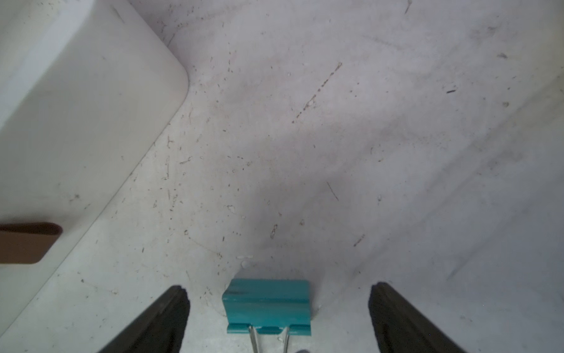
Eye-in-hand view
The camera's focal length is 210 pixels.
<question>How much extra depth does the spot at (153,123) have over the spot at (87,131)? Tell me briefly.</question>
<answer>Close to 3.2 centimeters.</answer>
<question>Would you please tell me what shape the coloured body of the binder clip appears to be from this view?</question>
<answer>The body of the binder clip looks roughly rectangular.</answer>
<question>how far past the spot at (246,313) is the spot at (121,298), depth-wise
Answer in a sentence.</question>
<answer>It's 2.3 centimeters farther away.</answer>
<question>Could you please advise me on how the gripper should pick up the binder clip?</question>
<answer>Grip it gently by its sides.</answer>
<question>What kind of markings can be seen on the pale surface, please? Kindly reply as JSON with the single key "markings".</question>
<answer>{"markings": "dark scratches and specks"}</answer>
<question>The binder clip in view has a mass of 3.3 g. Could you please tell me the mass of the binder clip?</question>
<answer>The binder clip has a mass of 3.3 g.</answer>
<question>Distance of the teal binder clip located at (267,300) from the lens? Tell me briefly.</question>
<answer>Around 12.3 centimeters.</answer>
